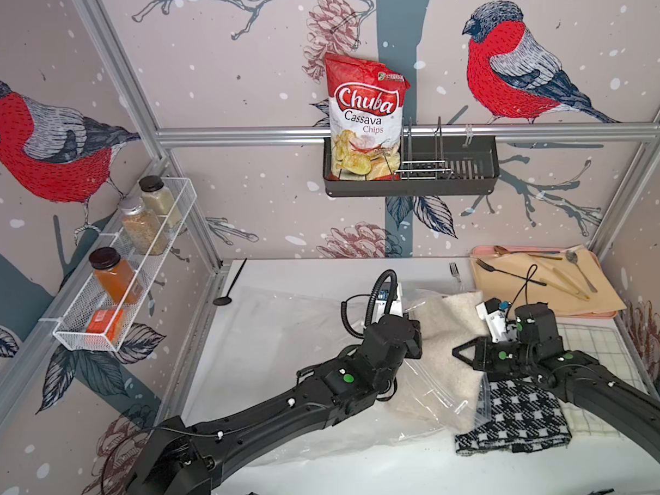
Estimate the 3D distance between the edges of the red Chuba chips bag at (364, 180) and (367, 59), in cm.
23.7
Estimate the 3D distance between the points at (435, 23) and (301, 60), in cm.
29.2
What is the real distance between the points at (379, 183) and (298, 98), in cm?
27.1
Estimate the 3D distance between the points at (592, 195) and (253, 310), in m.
1.022
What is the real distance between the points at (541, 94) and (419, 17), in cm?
33.3
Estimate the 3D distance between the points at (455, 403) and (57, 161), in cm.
84.8
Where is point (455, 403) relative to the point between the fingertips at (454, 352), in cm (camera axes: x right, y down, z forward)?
-1.5, 8.4, -9.7
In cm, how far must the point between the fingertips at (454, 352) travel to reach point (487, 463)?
24.7
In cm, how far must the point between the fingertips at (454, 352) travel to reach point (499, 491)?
30.5
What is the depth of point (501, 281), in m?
1.175
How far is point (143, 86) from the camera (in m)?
0.881
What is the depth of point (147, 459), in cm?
44.0
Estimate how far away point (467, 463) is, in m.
0.848
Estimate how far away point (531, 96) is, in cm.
92.8
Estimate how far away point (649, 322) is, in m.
1.023
